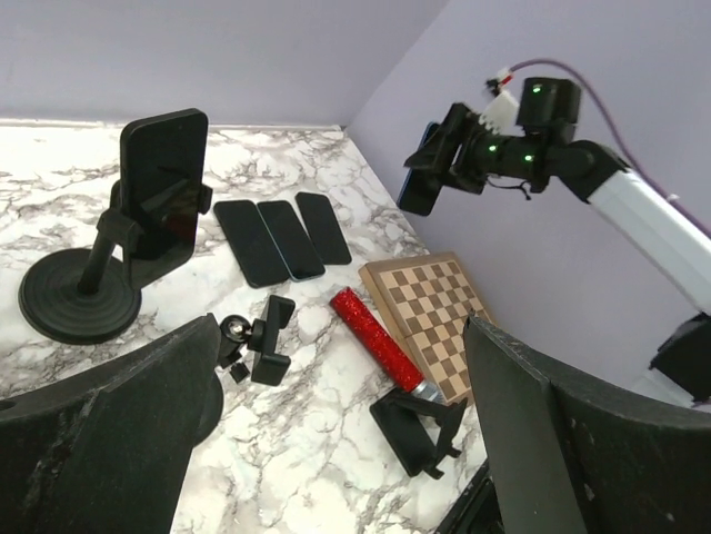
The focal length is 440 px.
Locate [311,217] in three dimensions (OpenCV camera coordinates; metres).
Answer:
(-0.082, -0.096, 0.760)

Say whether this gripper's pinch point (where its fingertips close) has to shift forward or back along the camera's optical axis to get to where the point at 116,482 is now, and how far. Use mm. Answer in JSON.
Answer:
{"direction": "back", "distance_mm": 61}

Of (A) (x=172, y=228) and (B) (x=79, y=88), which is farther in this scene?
(B) (x=79, y=88)

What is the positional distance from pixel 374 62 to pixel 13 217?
0.69 meters

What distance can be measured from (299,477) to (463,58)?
0.79m

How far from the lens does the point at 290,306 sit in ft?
1.27

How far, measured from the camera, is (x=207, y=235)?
0.61 meters

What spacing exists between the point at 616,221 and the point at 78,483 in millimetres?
557

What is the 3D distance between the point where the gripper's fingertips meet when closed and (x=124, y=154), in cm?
21.0

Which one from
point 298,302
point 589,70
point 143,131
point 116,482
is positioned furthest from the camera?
point 589,70

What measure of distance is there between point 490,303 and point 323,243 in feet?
1.34

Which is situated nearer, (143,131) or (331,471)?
(143,131)

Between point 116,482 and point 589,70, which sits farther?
point 589,70

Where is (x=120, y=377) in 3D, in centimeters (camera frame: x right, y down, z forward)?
(-5.1, 2.3, 9.3)

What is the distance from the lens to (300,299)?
654 millimetres

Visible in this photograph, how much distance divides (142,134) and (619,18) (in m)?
0.76

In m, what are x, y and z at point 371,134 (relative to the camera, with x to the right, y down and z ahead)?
(0.031, -0.321, 1.011)

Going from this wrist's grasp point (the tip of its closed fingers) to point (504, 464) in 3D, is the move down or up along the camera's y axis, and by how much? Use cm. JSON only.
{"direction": "down", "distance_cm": 3.0}

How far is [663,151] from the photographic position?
0.70 m

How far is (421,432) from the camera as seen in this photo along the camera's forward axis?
2.136 feet

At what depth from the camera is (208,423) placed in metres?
0.47

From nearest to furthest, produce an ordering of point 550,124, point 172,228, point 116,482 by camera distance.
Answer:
point 116,482 → point 172,228 → point 550,124

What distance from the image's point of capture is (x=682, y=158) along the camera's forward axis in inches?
26.94

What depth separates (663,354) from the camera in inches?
18.81

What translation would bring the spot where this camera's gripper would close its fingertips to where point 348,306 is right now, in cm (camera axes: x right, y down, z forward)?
(-0.9, 3.3, 51.5)

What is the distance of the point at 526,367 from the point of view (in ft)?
0.32

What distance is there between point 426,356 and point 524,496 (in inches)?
24.99
